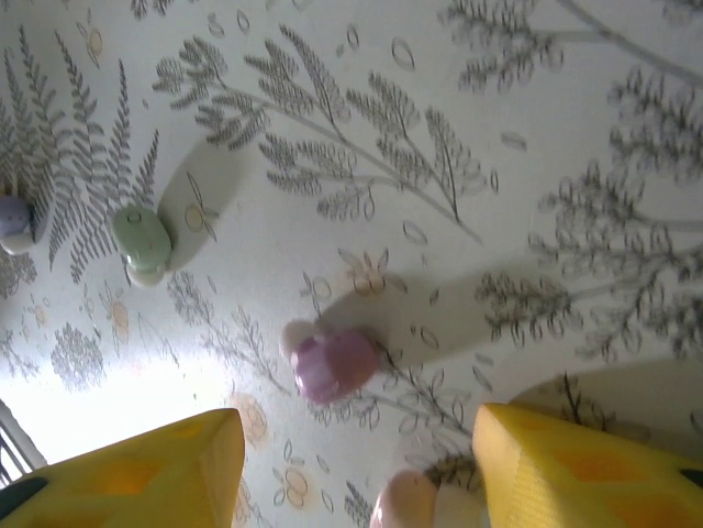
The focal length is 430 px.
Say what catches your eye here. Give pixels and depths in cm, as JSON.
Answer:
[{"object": "worktop", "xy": [549, 165], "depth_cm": 7.7}, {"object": "pinkish earbud", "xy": [405, 504], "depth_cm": 9.5}]

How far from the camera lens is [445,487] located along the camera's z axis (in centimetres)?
9.8

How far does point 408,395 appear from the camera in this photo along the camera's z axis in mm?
103

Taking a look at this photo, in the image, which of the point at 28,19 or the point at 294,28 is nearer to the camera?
the point at 294,28

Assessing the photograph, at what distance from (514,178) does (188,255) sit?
0.104 m

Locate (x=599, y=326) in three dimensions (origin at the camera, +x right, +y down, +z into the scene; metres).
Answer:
(0.044, 0.011, 0.077)

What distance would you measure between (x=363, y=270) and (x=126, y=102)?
104 mm

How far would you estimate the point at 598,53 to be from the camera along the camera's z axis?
70 mm

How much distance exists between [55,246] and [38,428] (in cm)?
13.0

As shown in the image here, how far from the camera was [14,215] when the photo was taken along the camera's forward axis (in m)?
0.193

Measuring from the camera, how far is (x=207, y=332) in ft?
0.465

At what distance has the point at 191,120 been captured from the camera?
127 mm

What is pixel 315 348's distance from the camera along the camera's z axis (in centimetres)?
10.2

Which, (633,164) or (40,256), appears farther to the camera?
(40,256)

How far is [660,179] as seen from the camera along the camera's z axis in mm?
68

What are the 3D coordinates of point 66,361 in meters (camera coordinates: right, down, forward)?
(-0.143, 0.048, 0.210)

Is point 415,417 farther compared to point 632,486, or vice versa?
point 415,417
